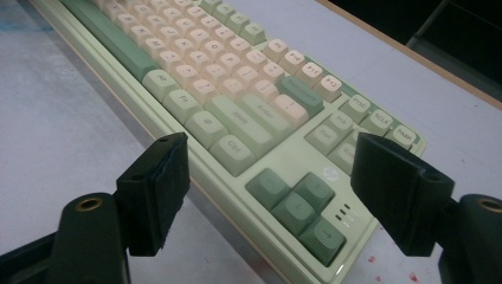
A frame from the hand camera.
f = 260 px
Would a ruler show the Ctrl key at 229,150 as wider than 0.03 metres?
no

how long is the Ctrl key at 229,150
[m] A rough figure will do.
0.02

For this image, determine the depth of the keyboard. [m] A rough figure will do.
0.18

